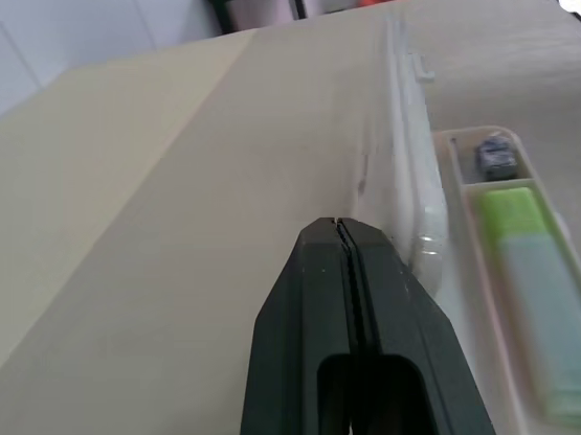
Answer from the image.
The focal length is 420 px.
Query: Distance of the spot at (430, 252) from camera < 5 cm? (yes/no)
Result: no
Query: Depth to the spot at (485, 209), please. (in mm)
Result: 203 mm
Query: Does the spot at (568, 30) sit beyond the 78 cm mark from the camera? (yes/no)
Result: no
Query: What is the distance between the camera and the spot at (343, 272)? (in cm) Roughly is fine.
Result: 7 cm
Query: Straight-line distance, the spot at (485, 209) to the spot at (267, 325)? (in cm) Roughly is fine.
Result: 17 cm
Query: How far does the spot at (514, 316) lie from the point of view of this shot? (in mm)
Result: 163 mm
